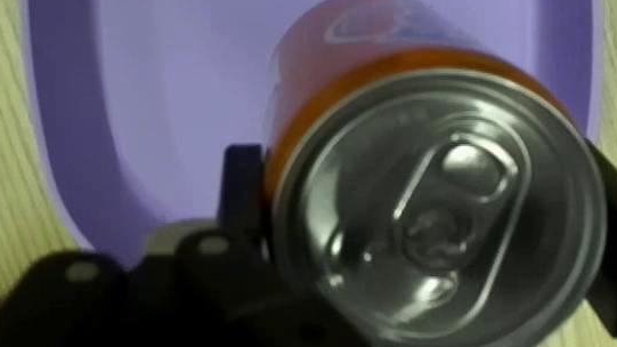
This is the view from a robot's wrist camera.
The spot at (48,137) sits 28.4 centimeters from the camera.
The image puts the spot at (590,161) at a depth of 14.0 centimeters.
The camera sees the spot at (453,300) at a depth of 14.7 centimeters.
The image puts the spot at (298,346) at a depth of 9.6 centimeters.
From the viewpoint of this photo, the spot at (334,46) is 16.9 centimeters away.
The spot at (254,112) sits 30.3 centimeters from the camera.
As the crow flies, the spot at (48,137) to the spot at (254,112) is 7.4 centimeters.
